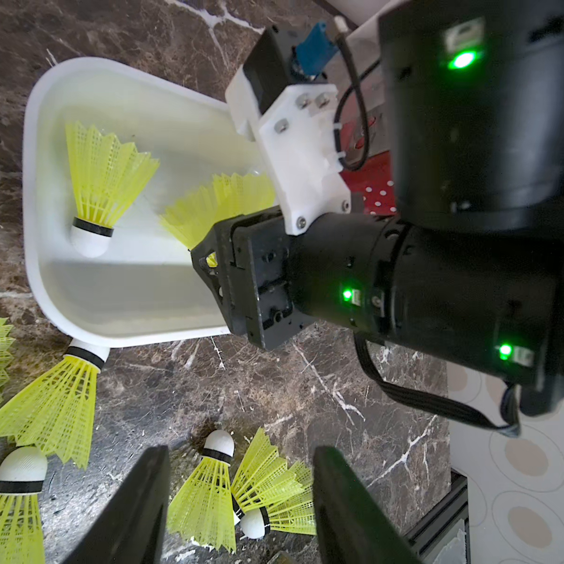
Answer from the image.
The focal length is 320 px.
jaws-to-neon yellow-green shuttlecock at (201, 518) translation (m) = left 0.028, down 0.168, forward 0.074
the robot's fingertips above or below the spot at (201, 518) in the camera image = above
